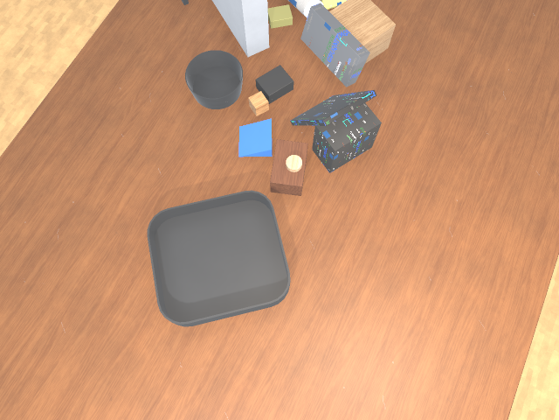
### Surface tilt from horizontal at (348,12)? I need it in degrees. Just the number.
0

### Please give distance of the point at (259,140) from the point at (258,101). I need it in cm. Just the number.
8.2

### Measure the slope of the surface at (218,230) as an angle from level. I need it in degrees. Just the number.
0

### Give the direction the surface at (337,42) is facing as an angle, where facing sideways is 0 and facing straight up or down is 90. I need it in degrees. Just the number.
17

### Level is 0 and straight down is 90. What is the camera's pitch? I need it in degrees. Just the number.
71

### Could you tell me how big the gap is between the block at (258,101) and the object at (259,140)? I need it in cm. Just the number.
2.3

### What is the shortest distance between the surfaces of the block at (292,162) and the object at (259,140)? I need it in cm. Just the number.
0.8

